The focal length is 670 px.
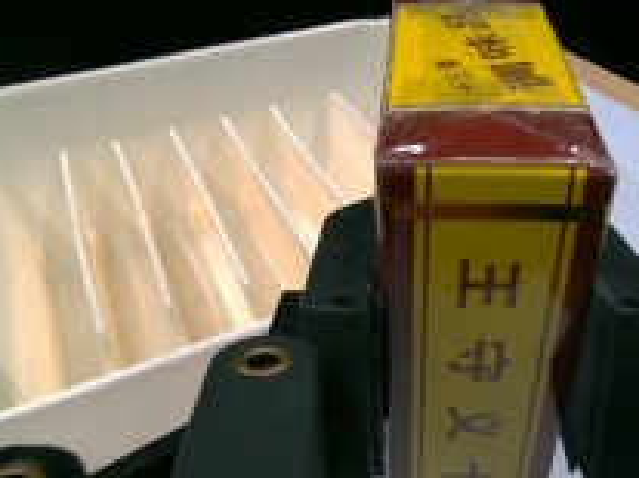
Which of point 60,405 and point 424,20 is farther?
point 60,405

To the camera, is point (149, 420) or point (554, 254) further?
point (149, 420)

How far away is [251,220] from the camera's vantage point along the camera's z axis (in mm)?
332

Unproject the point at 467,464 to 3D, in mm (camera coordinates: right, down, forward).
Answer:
(21, 32, 94)

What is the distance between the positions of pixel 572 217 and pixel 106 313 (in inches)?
10.18

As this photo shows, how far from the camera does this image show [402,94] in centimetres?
8.2

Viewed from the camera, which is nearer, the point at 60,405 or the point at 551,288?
the point at 551,288

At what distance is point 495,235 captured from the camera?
2.88 inches

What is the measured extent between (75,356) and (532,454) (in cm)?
23.3

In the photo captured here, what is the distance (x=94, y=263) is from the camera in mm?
322

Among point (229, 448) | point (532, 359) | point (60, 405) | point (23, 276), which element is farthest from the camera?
point (23, 276)

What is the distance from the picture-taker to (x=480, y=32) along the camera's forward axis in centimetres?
9.4

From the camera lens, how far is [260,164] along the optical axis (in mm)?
339

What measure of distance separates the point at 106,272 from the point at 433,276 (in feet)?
0.885

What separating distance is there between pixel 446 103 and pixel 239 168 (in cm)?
25.2

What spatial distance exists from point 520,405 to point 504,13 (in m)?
0.059

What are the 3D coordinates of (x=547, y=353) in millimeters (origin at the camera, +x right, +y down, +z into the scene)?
(29, 14, 82)

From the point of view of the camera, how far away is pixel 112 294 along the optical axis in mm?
313

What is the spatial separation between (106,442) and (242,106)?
0.163m

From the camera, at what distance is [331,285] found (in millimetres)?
82

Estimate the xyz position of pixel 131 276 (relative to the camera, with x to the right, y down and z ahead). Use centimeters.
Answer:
(-8.5, 1.7, 32.1)

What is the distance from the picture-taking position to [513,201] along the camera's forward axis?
0.071 m

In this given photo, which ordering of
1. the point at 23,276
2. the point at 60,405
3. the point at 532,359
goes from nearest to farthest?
1. the point at 532,359
2. the point at 60,405
3. the point at 23,276
